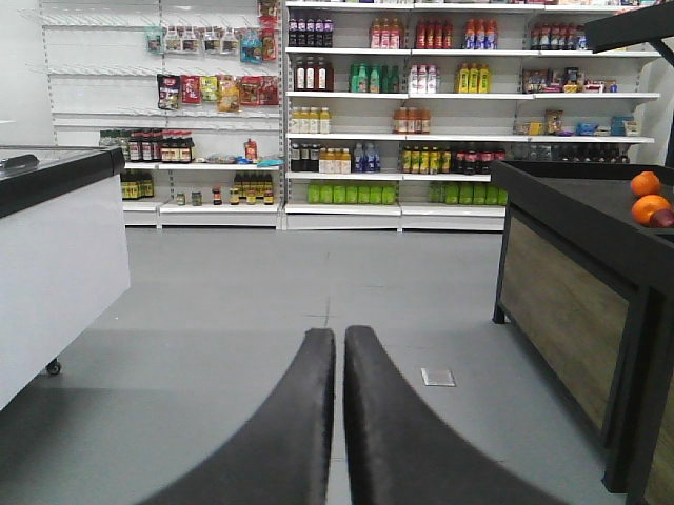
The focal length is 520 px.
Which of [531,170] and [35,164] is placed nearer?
[35,164]

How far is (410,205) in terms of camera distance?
4.10 metres

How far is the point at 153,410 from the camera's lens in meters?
1.73

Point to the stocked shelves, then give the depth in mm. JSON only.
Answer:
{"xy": [421, 106], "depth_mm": 4023}

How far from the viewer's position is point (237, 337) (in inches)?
88.22

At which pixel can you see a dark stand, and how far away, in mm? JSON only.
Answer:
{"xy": [590, 275], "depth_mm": 1489}

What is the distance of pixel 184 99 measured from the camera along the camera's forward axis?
4.04m

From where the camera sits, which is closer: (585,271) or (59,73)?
(585,271)

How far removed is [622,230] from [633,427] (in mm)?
545

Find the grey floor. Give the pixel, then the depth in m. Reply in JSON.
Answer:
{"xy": [210, 315], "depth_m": 2.463}

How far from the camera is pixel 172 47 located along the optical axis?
3.96m

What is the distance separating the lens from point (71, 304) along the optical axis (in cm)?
149.6

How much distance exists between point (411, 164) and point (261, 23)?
153.7 centimetres

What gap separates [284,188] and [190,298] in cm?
167.5

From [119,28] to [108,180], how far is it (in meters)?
2.75

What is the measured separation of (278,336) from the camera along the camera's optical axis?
2258mm

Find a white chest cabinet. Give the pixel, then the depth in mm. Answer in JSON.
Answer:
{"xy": [53, 263], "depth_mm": 1392}

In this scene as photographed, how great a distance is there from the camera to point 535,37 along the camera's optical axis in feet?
12.37

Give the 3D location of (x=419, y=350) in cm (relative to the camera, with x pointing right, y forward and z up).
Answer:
(35.7, 215.7, -47.8)

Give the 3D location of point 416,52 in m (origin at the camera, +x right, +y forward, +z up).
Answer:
(0.597, 3.753, 1.320)

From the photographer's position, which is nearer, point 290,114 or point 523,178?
point 523,178
